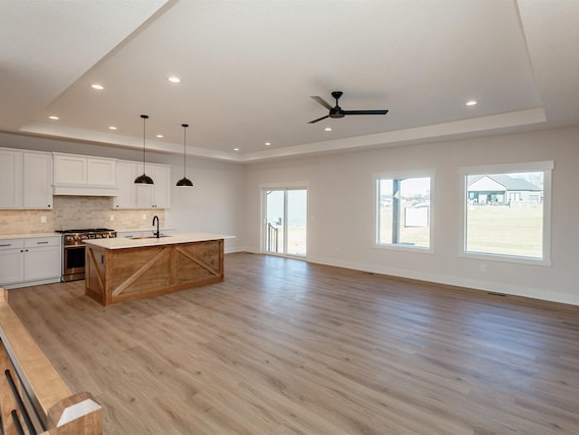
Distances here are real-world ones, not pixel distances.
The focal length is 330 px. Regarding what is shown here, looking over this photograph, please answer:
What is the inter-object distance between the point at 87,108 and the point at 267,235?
19.2 feet

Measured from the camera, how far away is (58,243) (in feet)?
20.4

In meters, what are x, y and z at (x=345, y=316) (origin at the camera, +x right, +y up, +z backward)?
(0.75, -1.33, -4.43)

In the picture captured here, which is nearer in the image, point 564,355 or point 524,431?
point 524,431

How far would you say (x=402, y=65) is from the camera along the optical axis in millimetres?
3431

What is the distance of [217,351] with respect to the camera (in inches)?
132

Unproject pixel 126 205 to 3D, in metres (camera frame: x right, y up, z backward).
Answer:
(-3.58, 0.26, -7.34)

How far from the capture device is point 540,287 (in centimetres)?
531

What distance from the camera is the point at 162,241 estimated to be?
5451 millimetres

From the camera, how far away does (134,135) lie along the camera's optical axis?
276 inches

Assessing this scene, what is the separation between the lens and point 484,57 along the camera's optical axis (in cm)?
321

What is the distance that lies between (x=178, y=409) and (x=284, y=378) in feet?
2.90

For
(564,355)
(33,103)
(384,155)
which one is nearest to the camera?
(564,355)

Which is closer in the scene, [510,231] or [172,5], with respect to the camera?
[172,5]

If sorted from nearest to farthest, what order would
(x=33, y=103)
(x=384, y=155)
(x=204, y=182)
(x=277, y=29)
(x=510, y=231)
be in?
(x=277, y=29) < (x=33, y=103) < (x=510, y=231) < (x=384, y=155) < (x=204, y=182)

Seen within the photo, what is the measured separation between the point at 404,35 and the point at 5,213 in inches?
282

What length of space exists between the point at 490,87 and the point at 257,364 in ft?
13.6

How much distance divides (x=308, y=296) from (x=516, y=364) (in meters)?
2.93

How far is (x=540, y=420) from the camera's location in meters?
2.30

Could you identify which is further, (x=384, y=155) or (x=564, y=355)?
(x=384, y=155)

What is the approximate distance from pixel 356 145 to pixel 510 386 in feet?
16.9

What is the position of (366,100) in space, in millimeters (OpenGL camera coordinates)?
(1069, 1616, -4543)

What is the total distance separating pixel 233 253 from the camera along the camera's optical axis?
985cm
